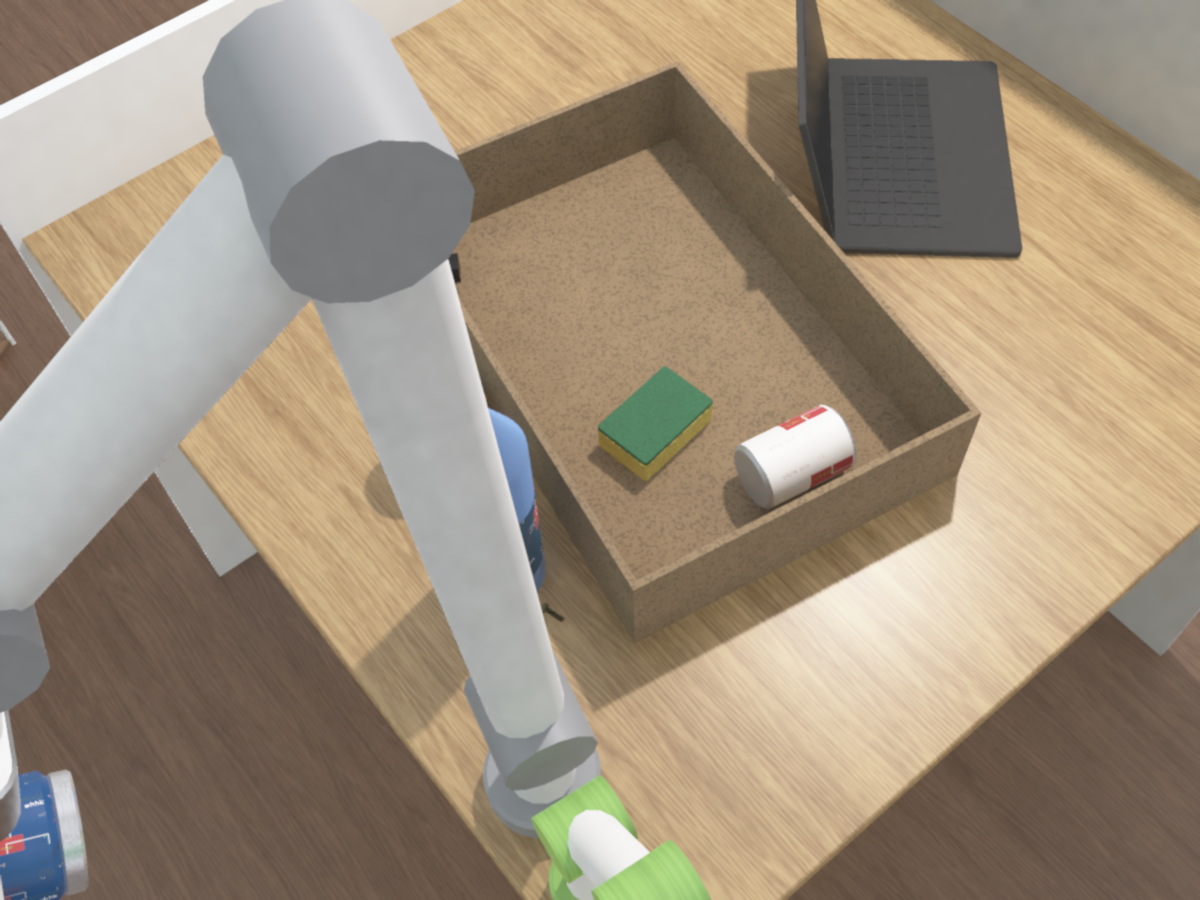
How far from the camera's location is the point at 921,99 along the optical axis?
169.2 centimetres

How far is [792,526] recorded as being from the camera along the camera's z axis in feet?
4.200

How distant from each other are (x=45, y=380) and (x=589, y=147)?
113.8 cm

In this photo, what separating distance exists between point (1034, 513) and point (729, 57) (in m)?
0.772

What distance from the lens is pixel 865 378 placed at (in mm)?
1470

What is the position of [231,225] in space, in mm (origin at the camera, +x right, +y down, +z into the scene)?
(-145, -88, 511)

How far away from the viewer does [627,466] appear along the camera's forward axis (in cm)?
141.2

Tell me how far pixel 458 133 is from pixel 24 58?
6.587 ft

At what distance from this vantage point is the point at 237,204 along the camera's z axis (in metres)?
0.508

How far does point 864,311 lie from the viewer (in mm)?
1416

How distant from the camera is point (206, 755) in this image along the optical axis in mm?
2221

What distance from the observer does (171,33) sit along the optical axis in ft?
5.169

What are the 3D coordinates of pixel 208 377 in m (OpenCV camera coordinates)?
(-0.165, -0.030, 0.546)

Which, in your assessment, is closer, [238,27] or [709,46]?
[238,27]

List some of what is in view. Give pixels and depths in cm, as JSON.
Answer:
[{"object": "jar", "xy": [45, 841], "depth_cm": 83.3}, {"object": "laptop", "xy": [905, 151], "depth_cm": 164.4}]

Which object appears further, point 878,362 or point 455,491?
point 878,362

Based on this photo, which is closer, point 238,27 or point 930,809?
point 238,27

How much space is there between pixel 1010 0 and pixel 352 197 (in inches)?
57.17
